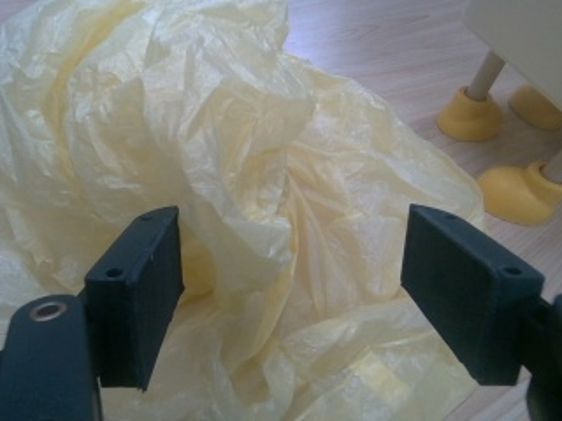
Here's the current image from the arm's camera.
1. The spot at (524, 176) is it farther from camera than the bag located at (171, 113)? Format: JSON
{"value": true}
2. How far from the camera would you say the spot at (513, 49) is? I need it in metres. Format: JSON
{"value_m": 0.212}
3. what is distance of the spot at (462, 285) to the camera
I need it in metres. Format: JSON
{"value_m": 0.079}
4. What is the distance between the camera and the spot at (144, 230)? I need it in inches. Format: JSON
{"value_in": 3.3}
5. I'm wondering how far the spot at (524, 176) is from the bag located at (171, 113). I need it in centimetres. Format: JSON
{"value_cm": 22.5}
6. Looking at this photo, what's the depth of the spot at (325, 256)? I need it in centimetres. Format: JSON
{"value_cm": 19.1}
